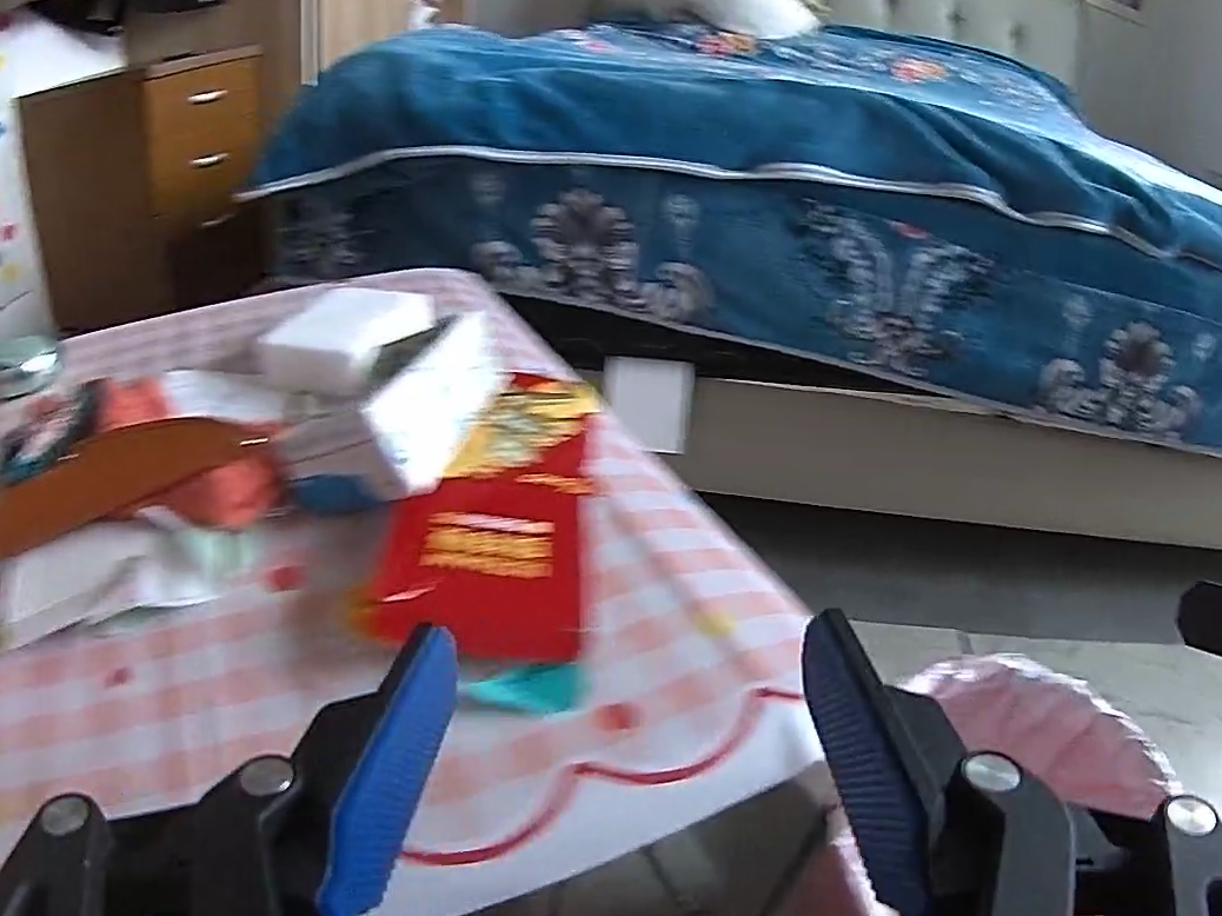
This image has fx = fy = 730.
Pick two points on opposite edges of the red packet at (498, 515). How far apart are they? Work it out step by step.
Physical span ~ 7.8 cm
Opposite edges: (392, 506), (584, 523)
Apparent span = sqrt((584 - 392)**2 + (523 - 506)**2) = 193 px
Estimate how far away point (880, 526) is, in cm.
100.2
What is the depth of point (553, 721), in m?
0.227
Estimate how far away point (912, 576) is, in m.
0.926
